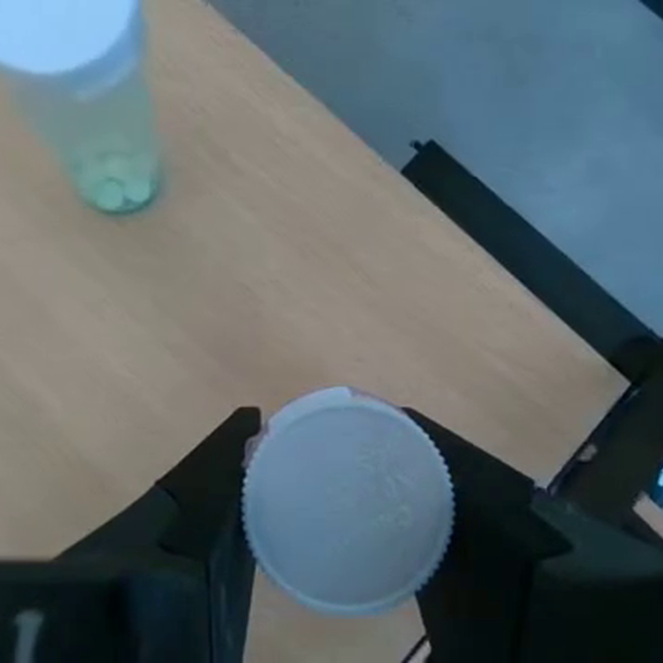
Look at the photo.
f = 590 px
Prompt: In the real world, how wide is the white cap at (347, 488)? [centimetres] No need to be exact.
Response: 3

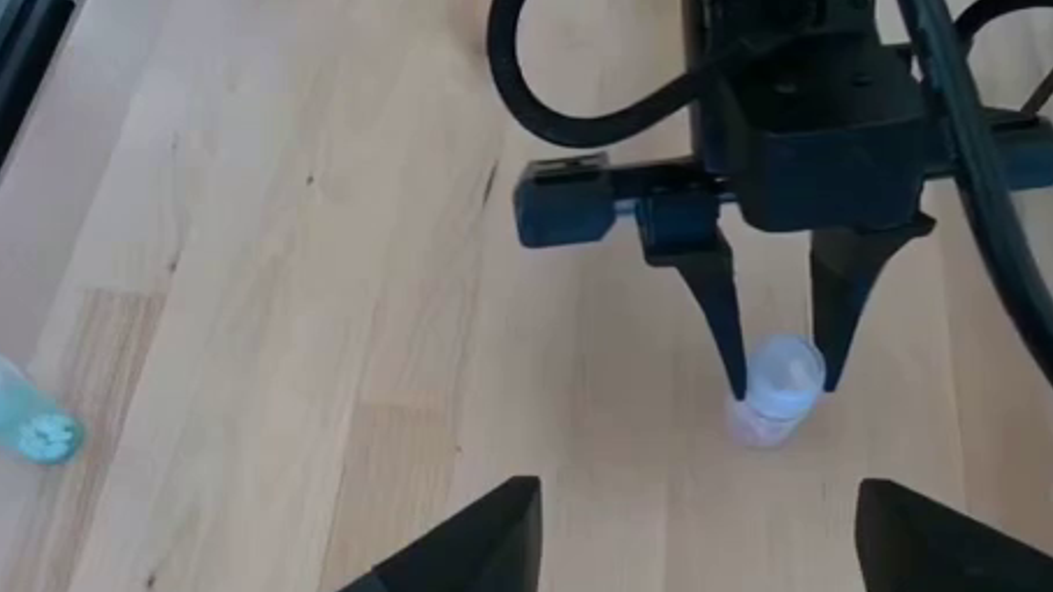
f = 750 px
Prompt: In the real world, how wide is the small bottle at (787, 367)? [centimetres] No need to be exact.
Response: 3

